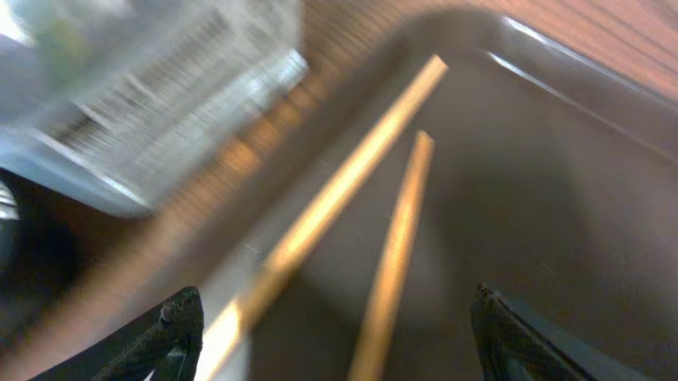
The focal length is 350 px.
Operator: Tell me whether the jaws would still fall short of the black tray at (549, 213) once pushed 3 cm along their axis.
a) No
b) Yes
Robot: b
Operator: Sideways move to line up with the black tray at (549, 213), please.
a) 9.1 cm to the right
b) 9.1 cm to the left
Robot: a
